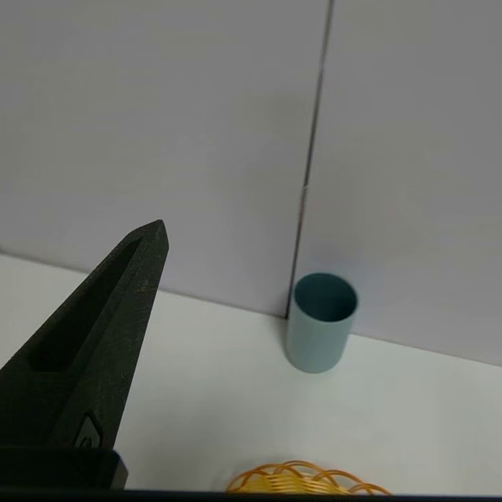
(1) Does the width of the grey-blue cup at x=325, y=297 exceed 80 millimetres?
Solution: No.
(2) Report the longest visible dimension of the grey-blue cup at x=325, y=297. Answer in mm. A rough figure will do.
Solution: around 117 millimetres
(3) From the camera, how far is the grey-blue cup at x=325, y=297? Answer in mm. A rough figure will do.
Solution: It's roughly 519 millimetres from the lens.
